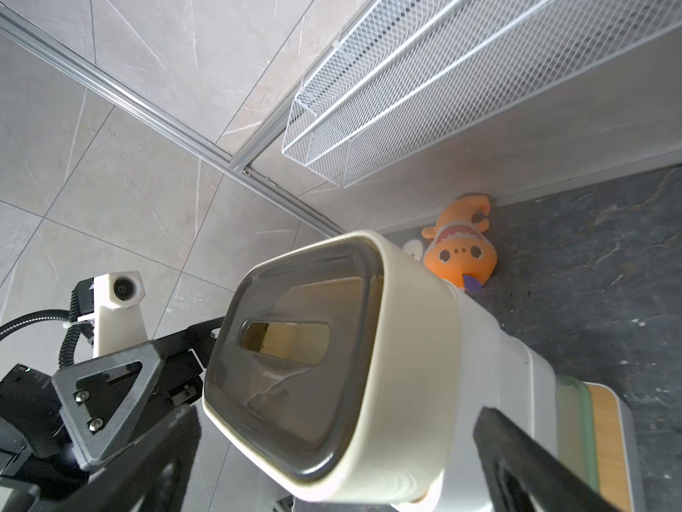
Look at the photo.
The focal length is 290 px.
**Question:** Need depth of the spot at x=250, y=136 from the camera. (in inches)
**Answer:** 25.1 in.

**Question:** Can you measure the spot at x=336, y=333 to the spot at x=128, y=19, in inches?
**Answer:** 24.5 in.

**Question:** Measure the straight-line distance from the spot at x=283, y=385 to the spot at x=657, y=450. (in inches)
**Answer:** 17.8 in.

